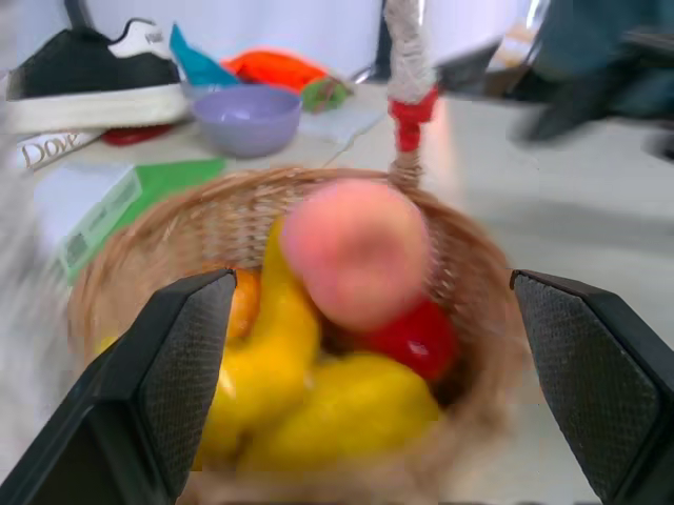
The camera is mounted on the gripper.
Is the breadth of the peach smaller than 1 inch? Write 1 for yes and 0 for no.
0
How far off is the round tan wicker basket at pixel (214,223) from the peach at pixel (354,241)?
4.2 inches.
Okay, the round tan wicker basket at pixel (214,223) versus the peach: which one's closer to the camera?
The peach.
